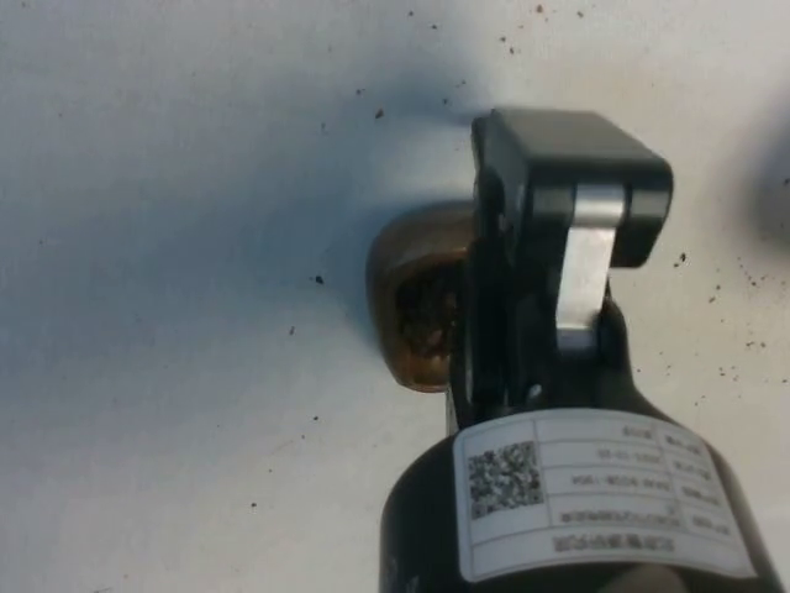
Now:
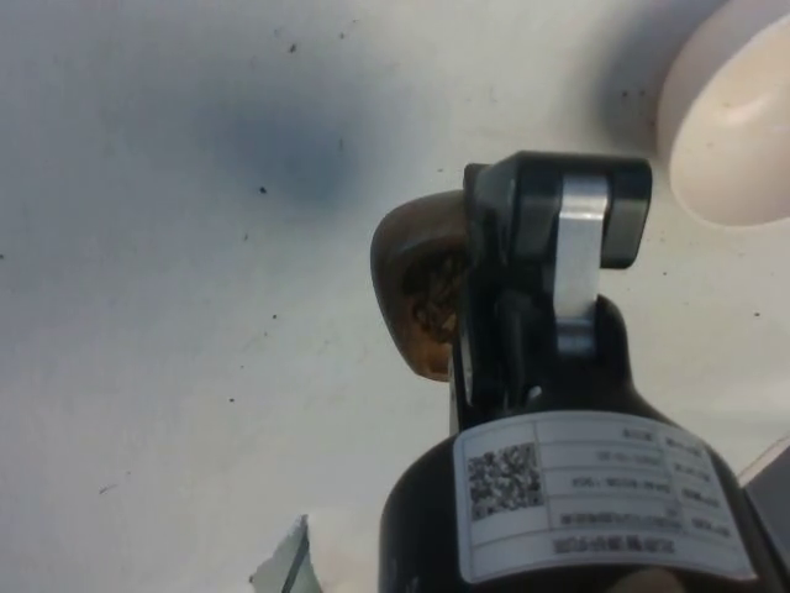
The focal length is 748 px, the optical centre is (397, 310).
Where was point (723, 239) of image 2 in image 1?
out of view
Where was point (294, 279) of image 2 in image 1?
[345, 379]
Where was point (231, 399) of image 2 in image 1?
[252, 504]
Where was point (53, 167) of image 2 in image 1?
[52, 245]
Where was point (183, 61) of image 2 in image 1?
[235, 121]
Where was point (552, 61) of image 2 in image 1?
[712, 138]
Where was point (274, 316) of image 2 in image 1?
[314, 419]
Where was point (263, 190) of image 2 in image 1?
[320, 279]
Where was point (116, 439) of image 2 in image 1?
[111, 543]
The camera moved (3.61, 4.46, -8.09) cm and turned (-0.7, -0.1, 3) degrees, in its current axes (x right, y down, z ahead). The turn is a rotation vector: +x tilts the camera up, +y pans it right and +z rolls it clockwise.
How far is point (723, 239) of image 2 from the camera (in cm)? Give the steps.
Match in image 1: out of view, so can't triangulate
Depth ≈ 45.4 cm
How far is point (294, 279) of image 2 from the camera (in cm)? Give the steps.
Match in image 1: (345, 379)
Lens distortion: small
Corrected for the turn = (345, 379) rotated by (0.7, 0.1, -3) degrees = (350, 372)
Shift in y = 372 − 279 = 93 px
Pixels from centre = 372 − 310 = 62 px
Depth = (focal length × move down − pixels from centre × move ahead) ÷ shift = (748 × 4.46 − 62 × (-8.09)) ÷ 93 = (3336.08 − (-501.58)) ÷ 93 = 3837.66 ÷ 93 = 41.3 cm
